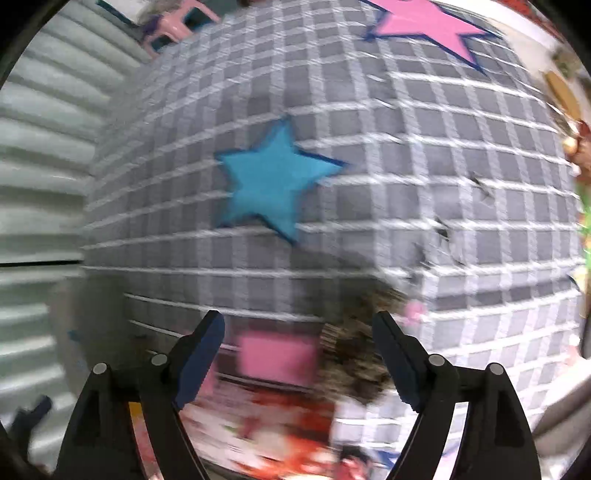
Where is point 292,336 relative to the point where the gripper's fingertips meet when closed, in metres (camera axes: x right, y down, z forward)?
(-0.006, 0.036, 0.056)

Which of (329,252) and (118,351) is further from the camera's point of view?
(118,351)

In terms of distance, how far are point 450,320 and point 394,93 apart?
217mm

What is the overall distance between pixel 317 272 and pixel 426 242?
0.096m

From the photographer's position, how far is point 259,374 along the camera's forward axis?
0.187 meters

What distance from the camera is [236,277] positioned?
0.214m

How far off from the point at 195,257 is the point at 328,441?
217mm

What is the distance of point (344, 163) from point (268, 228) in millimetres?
89

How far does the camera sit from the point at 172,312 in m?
0.239

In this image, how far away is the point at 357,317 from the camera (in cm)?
15.4

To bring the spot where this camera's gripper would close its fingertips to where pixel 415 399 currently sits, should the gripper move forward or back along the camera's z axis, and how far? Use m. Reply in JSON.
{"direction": "back", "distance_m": 0.072}

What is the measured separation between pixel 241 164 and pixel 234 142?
1.14 inches

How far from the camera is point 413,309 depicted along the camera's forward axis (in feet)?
0.556

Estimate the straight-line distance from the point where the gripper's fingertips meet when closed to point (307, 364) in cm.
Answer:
7.5

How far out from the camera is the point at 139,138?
26.2 centimetres

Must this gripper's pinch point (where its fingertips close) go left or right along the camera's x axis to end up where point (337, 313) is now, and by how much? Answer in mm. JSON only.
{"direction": "right", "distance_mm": 33}

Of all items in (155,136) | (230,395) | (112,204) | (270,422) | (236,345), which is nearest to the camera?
(270,422)

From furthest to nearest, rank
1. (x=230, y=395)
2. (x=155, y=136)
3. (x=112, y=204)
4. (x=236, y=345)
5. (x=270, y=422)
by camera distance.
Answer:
1. (x=112, y=204)
2. (x=155, y=136)
3. (x=236, y=345)
4. (x=230, y=395)
5. (x=270, y=422)

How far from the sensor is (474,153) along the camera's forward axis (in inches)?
5.89

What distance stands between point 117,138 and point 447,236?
0.517 m

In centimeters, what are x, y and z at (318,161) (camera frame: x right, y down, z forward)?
(1.9, -8.1, 19.2)

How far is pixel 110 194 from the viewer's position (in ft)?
0.925

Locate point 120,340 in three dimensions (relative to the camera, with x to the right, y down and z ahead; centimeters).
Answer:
(-24.9, 12.4, 22.9)

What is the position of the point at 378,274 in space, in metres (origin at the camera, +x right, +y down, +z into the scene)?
(0.066, 0.019, 0.179)

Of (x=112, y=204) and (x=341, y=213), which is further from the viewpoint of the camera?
(x=112, y=204)

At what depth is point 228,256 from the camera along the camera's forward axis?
0.217m
